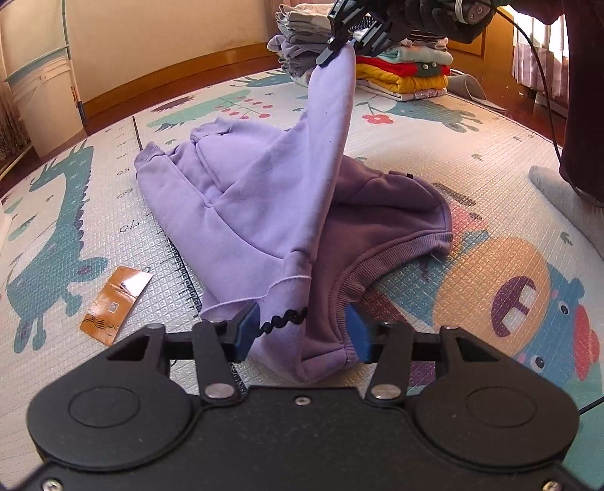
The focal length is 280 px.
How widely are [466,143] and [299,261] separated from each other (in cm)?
41.0

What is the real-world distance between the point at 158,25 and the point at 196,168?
144.6cm

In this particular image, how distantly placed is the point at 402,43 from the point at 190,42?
1.337 meters

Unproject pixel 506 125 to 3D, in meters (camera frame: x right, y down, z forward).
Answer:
(0.479, -0.277, 0.486)

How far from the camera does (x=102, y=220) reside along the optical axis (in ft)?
1.084

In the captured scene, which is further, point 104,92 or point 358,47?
point 104,92

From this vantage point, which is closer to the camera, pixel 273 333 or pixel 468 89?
pixel 273 333

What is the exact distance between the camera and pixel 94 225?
12.83 inches

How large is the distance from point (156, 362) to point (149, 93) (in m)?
1.561

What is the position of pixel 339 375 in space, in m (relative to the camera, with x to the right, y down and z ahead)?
(0.025, 0.089, 0.173)

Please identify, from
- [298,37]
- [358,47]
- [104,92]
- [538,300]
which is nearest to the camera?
[538,300]

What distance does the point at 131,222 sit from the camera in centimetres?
31.8

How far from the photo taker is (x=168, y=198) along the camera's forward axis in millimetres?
313

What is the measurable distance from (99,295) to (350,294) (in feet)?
0.823

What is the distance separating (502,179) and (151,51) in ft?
5.536

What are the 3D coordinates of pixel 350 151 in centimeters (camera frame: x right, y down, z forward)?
(7.0, -13.5, 39.2)

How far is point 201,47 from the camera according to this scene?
1257mm

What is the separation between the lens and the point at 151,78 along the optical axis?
120.7cm

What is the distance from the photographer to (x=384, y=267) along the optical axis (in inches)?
9.05

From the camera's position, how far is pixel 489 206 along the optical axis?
0.285 metres

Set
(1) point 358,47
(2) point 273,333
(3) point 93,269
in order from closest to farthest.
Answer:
(2) point 273,333 → (3) point 93,269 → (1) point 358,47

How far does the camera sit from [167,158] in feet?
1.234
